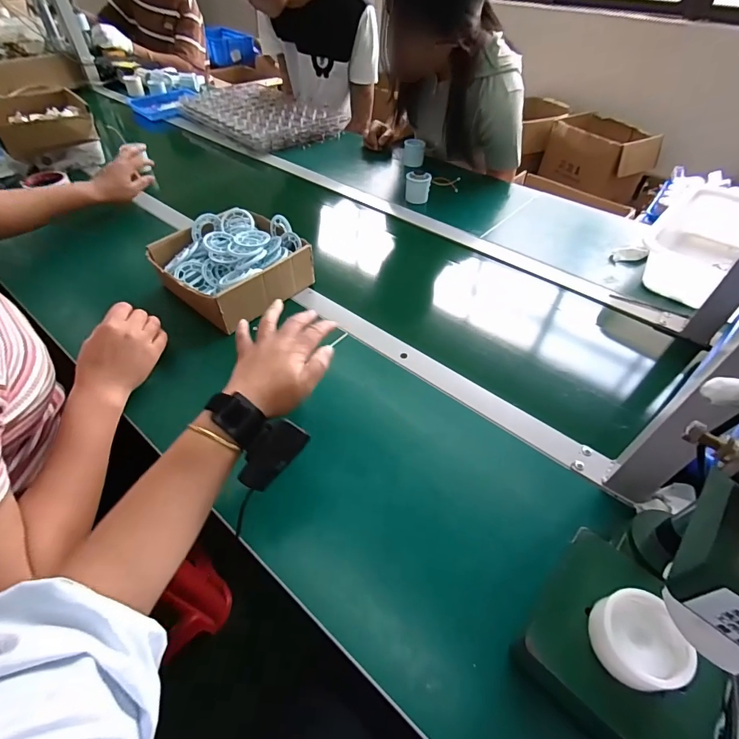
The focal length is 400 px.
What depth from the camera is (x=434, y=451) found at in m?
0.567

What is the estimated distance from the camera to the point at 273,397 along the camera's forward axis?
0.384 m

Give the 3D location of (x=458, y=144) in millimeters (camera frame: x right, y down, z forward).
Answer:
(214, -544, 959)

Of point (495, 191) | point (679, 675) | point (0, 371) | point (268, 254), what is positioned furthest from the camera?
point (495, 191)

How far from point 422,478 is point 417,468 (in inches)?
0.60

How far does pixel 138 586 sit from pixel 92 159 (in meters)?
1.215

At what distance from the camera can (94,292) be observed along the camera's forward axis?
98.2 centimetres

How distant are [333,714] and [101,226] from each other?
1010 mm

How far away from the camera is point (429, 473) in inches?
22.02

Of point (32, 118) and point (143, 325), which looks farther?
point (32, 118)

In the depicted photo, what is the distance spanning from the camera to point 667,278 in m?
0.687

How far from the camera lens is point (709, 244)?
0.785 m

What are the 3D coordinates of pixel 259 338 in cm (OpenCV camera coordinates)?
(-12.3, -3.4, 44.5)

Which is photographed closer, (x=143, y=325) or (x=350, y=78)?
(x=143, y=325)

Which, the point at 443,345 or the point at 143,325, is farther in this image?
the point at 443,345

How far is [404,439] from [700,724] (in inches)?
15.00

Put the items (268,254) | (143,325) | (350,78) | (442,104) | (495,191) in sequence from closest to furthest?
(143,325), (268,254), (442,104), (495,191), (350,78)

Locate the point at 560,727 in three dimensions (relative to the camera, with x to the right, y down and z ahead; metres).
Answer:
(0.161, 0.301, 0.334)

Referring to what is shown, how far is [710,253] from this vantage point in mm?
783

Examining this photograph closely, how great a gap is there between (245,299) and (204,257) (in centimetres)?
14.5

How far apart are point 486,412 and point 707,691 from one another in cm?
31.2

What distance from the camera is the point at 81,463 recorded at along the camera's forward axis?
0.442 metres

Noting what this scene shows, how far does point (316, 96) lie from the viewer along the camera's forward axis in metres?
1.398
